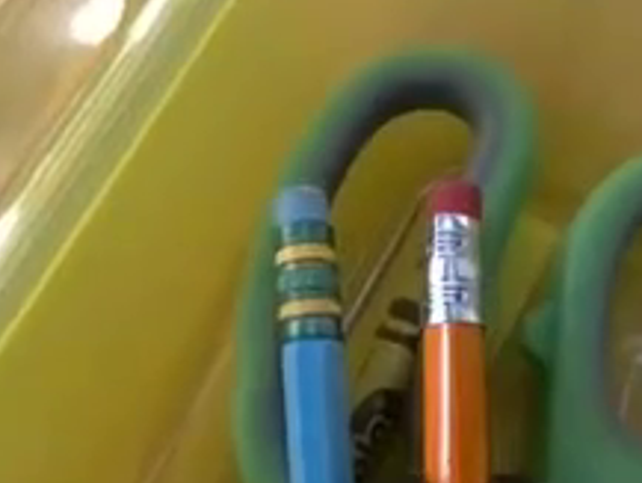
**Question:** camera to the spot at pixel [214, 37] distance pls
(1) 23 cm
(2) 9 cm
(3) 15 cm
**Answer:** 3

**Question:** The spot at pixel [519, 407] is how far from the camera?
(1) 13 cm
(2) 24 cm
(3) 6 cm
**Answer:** 1

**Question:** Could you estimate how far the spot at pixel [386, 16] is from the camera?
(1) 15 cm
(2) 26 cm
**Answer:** 1

